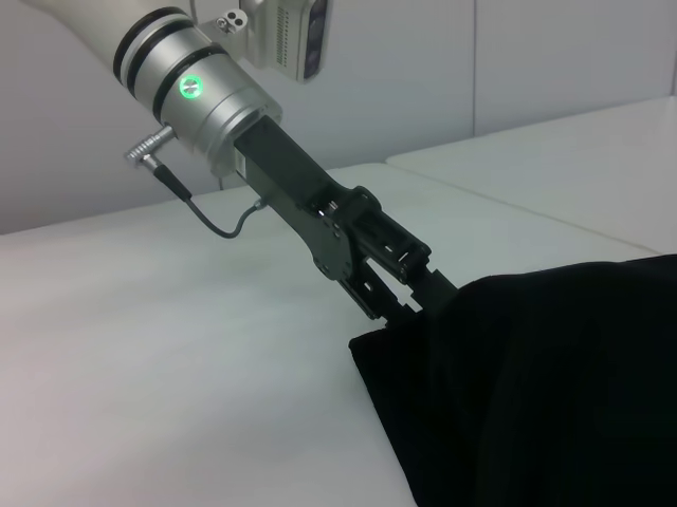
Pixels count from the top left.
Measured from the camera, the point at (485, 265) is 21 inches away.
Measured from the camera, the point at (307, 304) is 19 inches away.
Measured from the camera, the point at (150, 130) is 32 inches away.
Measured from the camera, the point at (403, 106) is 37 inches away.
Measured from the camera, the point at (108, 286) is 22 inches away.
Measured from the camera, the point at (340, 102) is 35 inches away.
